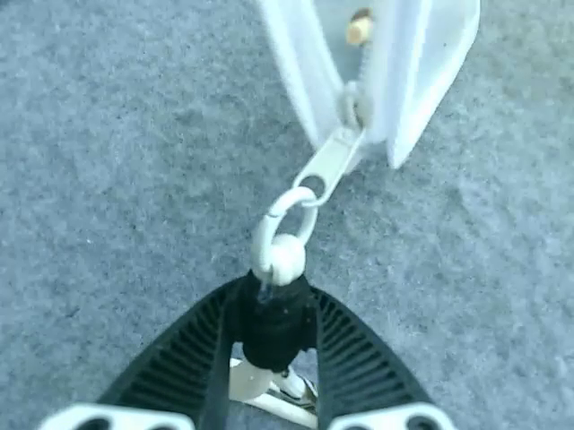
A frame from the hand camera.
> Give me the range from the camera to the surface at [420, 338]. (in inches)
7.0 inches
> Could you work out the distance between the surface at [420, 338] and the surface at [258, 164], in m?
0.112 meters
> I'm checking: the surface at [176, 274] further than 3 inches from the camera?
Yes
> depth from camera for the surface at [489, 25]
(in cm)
24.3 centimeters
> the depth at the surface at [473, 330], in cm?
17.9 centimeters
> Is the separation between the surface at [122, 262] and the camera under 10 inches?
Yes
